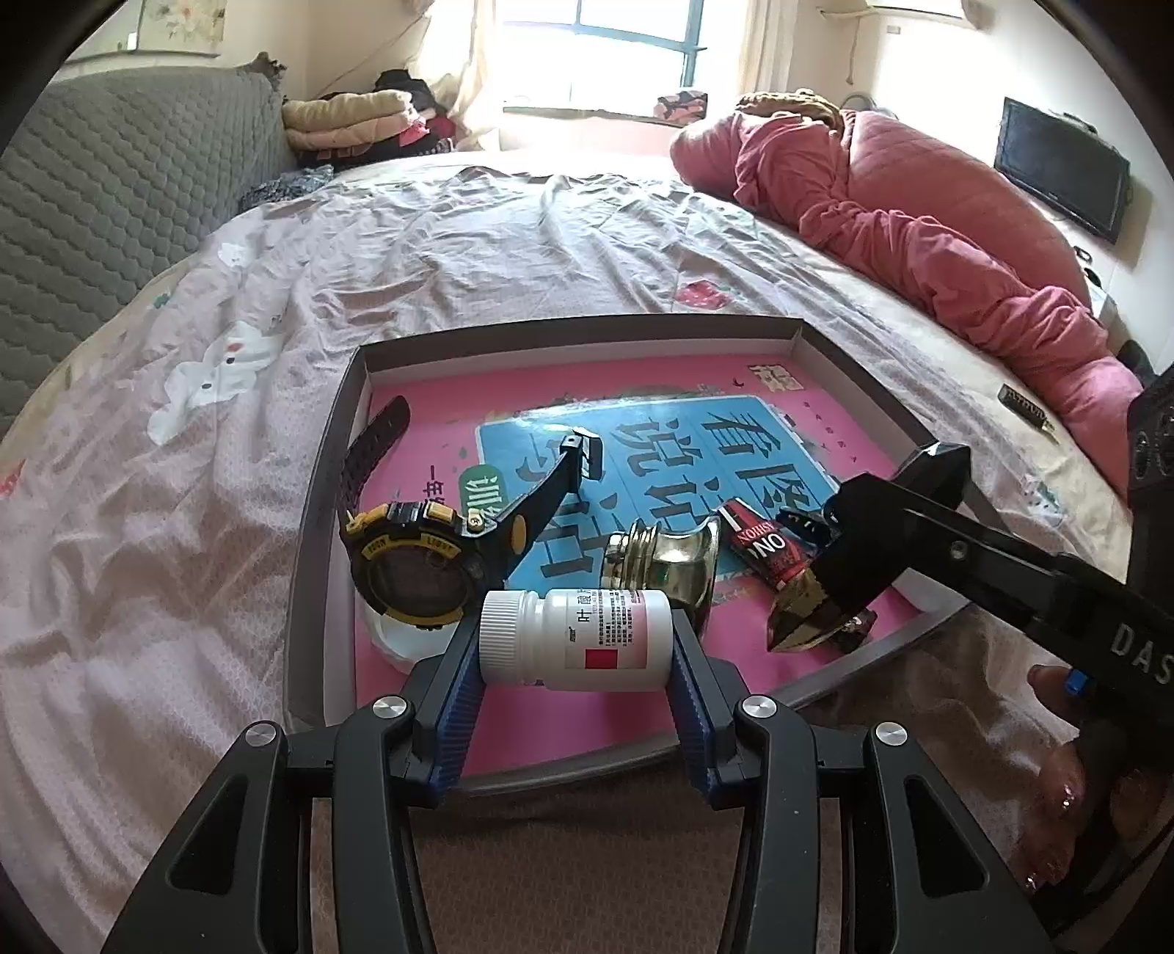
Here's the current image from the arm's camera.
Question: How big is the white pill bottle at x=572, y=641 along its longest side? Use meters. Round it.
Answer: I'd guess 0.05 meters.

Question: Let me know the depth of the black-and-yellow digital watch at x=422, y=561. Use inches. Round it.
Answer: The depth is 5 inches.

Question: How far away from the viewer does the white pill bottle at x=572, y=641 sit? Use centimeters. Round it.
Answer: Around 10 centimeters.

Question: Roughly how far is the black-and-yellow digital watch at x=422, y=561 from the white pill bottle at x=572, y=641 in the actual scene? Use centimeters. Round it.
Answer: I get 5 centimeters.

